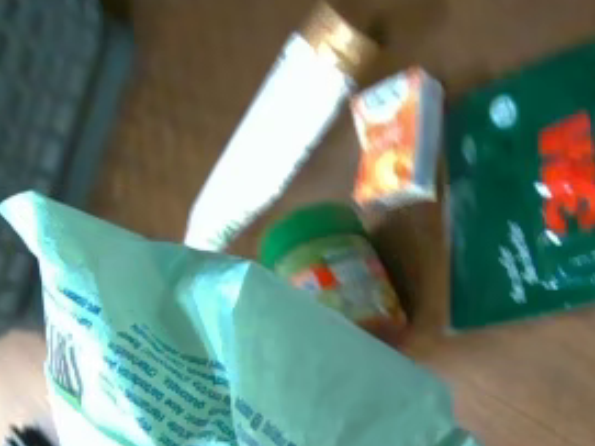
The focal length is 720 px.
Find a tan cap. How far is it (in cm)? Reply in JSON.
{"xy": [337, 42], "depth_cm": 44.3}
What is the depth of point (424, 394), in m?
0.082
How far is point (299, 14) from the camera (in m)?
0.533
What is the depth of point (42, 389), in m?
0.692
